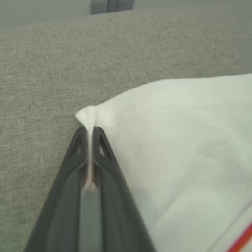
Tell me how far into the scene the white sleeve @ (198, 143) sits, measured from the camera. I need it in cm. The white sleeve @ (198, 143) sits about 10.4 centimetres away.
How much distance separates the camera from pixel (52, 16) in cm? Somewhere near 38.5 centimetres.
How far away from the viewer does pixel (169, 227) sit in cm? I'd estimate 8.3 centimetres.
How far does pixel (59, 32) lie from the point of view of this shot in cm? The camera is 13.6 centimetres from pixel (59, 32).
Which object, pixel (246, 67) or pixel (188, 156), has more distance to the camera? It would be pixel (246, 67).
